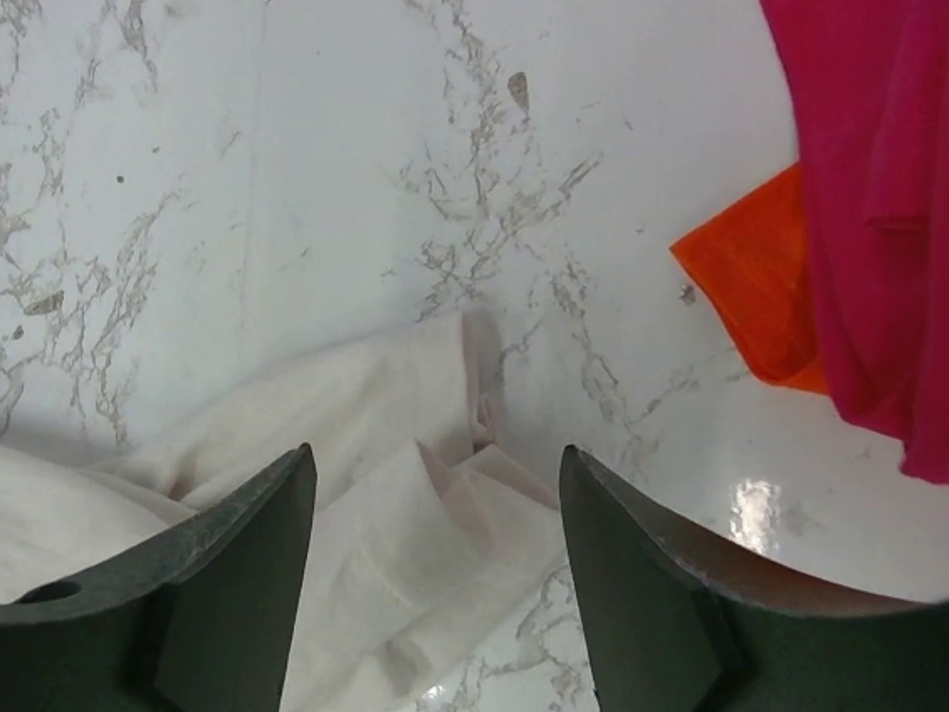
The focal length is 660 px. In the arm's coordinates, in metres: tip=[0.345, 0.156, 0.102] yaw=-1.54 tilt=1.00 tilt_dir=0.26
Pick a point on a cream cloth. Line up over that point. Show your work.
Cream cloth: pixel (434, 531)
Going straight down, the gripper lands at: (513, 455)
Error right in the image ≈ -0.018 m
Error up in the image ≈ -0.021 m
Image right, in the arm's axes = (cos(yaw), sin(yaw)) = (cos(-1.54), sin(-1.54)) = (0.031, -1.000)
Image up, in the arm's axes = (-sin(yaw), cos(yaw)) = (1.000, 0.031)
Move = error right * image right + error up * image up = -0.018 * (0.031, -1.000) + (-0.021) * (1.000, 0.031) = (-0.022, 0.017) m
New position = tip + move = (0.345, 0.156) + (-0.022, 0.017) = (0.323, 0.173) m
Length of the move = sqrt((-0.022)^2 + 0.017^2) = 0.028 m
Lined up before moving (within 0.02 m)? 0.028 >= 0.02, so no
